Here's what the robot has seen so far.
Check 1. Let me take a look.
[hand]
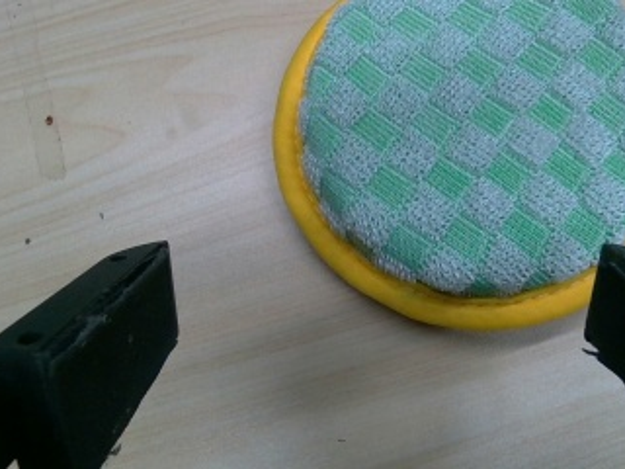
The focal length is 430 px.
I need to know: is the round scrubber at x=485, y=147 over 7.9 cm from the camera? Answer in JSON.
{"result": true}
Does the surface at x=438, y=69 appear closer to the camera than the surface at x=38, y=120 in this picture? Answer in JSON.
{"result": true}
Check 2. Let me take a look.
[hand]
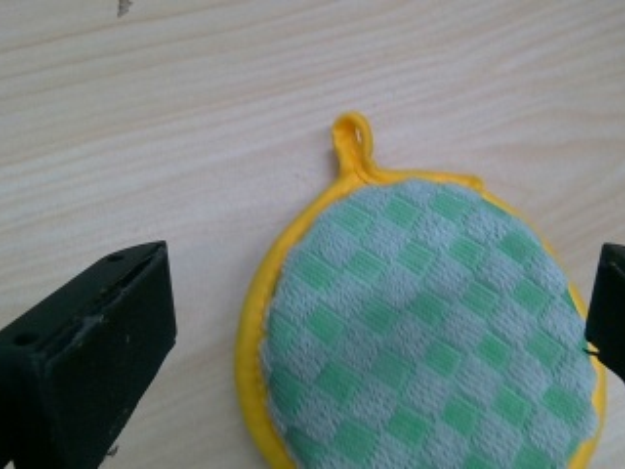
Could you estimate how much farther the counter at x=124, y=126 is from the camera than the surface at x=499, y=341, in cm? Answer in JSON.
{"result_cm": 5.3}
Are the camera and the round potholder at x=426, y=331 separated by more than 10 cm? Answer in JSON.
{"result": true}
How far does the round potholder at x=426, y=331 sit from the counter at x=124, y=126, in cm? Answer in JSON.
{"result_cm": 14.6}
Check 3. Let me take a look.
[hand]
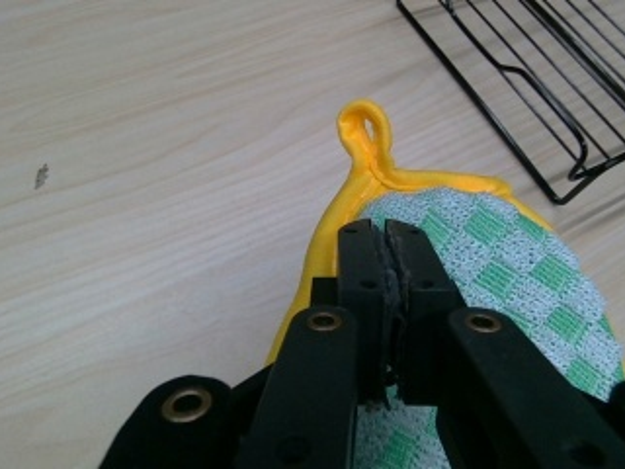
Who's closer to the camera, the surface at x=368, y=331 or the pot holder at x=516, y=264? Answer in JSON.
{"result": "surface at x=368, y=331"}
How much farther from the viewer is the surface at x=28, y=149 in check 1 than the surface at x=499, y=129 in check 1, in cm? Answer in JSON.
{"result_cm": 4.7}
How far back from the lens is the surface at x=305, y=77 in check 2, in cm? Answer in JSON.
{"result_cm": 18.9}
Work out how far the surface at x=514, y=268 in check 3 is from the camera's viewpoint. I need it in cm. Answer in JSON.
{"result_cm": 11.8}
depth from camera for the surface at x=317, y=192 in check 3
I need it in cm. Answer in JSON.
{"result_cm": 24.7}
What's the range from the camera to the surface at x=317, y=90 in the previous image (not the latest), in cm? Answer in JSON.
{"result_cm": 18.7}
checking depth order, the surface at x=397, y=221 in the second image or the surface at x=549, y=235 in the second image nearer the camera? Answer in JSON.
{"result": "surface at x=397, y=221 in the second image"}
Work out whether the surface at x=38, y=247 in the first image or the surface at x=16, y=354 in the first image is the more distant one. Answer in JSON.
{"result": "surface at x=38, y=247 in the first image"}
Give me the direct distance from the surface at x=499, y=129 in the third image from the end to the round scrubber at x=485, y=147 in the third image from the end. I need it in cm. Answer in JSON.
{"result_cm": 0.7}
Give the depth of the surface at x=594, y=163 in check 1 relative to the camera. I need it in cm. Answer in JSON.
{"result_cm": 10.9}
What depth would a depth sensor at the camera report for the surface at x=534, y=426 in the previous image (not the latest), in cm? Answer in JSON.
{"result_cm": 12.1}
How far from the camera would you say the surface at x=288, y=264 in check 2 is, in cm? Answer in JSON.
{"result_cm": 13.6}
